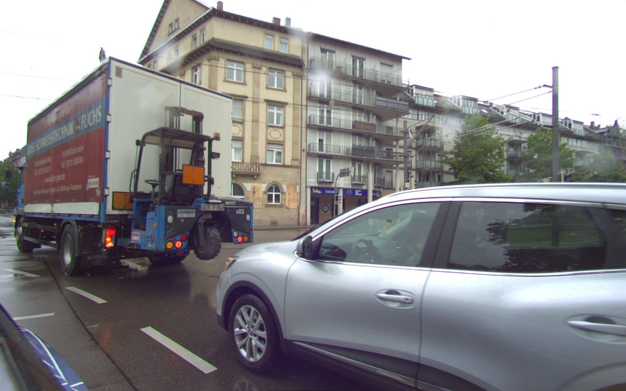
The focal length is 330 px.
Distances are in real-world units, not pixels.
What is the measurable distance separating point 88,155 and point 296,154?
25989mm

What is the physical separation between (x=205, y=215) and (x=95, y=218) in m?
2.01

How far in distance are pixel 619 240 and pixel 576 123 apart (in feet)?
249

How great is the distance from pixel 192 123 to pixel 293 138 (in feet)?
83.1

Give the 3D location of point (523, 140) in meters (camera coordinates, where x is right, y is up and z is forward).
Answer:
(32.34, 7.83, 48.88)

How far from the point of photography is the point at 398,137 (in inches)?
1437

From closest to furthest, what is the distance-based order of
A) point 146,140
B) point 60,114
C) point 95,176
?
point 146,140 < point 95,176 < point 60,114

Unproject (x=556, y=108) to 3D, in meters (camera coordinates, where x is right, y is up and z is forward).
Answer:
(11.09, 3.72, 14.54)

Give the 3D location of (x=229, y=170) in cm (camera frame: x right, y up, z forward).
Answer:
(-175, 52, 722)

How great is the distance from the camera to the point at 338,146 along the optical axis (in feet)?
111

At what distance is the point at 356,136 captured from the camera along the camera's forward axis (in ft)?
115

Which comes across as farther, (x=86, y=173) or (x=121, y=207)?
(x=86, y=173)

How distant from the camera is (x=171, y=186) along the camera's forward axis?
16.0 ft

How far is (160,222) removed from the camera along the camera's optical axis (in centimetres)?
479

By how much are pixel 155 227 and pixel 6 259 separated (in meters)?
6.93

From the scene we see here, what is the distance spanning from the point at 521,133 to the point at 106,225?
61.4m

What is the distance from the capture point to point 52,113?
7.83 m

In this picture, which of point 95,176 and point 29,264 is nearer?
point 95,176

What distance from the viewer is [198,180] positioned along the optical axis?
5.12m

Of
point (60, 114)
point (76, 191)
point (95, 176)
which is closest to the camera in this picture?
point (95, 176)

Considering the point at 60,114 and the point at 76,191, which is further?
the point at 60,114

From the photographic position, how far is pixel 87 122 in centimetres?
606

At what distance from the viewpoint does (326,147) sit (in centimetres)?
3328
